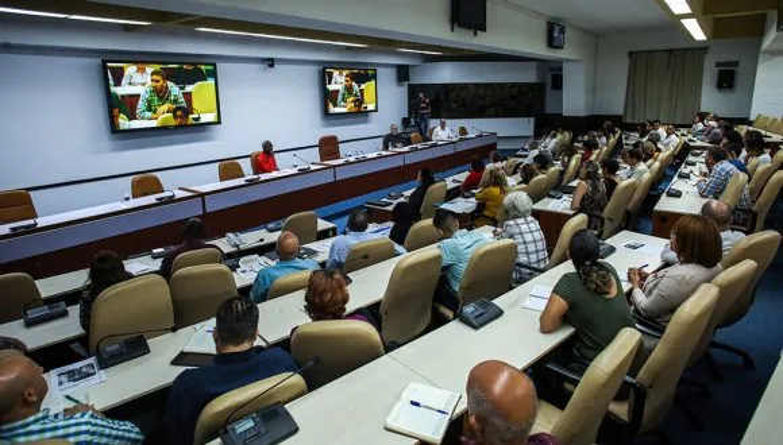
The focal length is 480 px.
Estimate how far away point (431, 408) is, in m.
1.901
